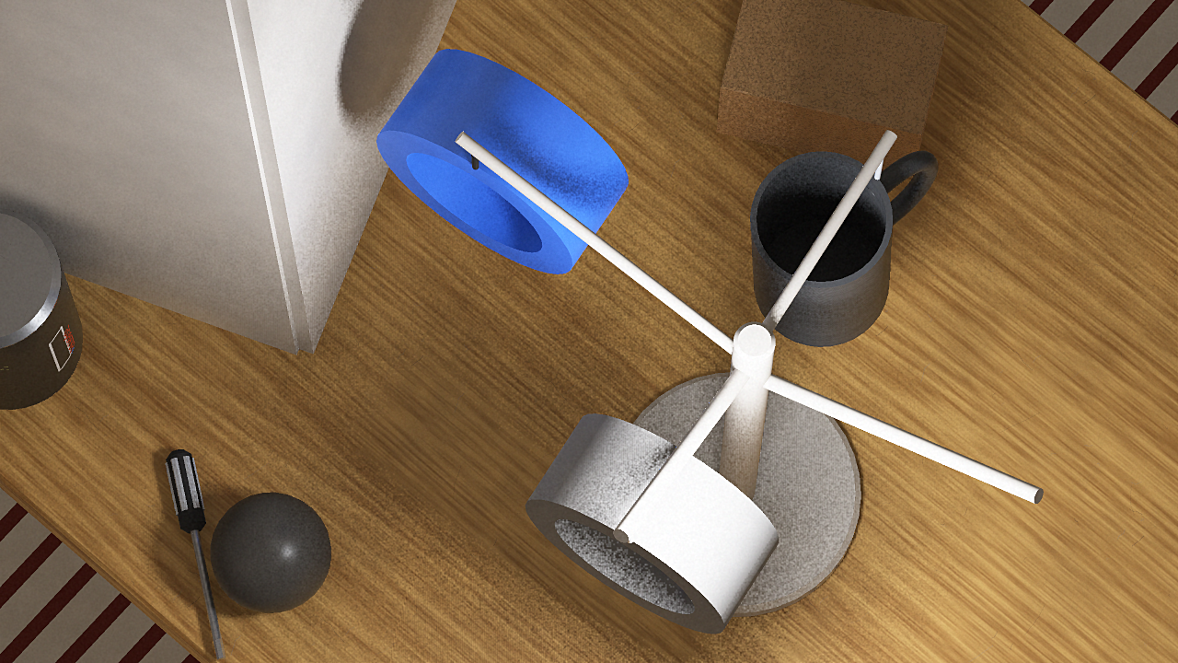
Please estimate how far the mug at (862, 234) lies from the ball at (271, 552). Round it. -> Around 0.3 meters, point to point.
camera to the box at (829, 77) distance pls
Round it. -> 2.3 meters, roughly.
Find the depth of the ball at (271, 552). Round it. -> I'd estimate 2.2 meters.
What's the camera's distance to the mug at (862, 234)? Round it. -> Around 2.2 meters.
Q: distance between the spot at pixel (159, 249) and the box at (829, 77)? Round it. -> roughly 0.4 meters
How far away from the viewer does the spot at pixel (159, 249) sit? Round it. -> Maybe 2.2 meters.
